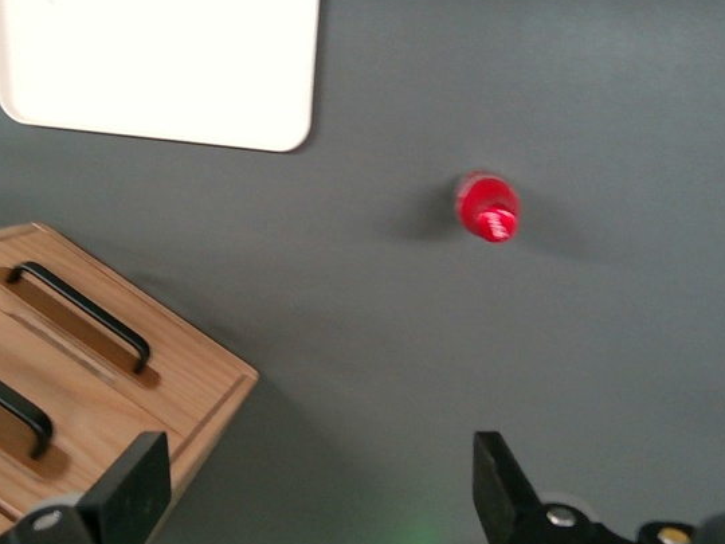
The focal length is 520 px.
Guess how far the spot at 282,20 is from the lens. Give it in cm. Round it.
53 cm.
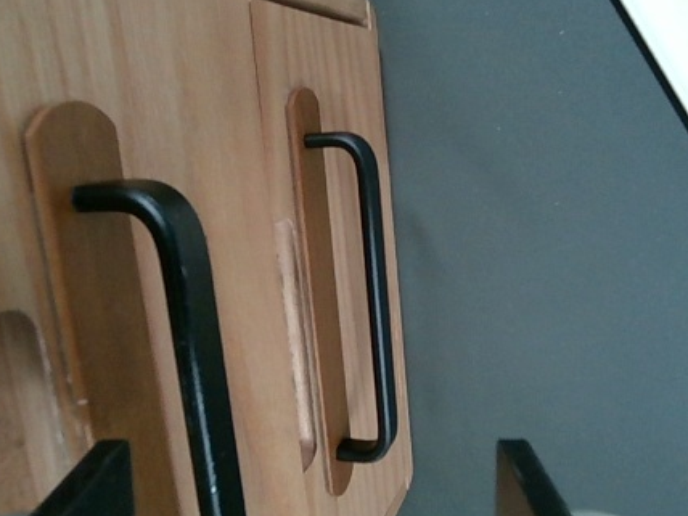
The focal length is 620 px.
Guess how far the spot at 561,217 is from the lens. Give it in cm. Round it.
38 cm.
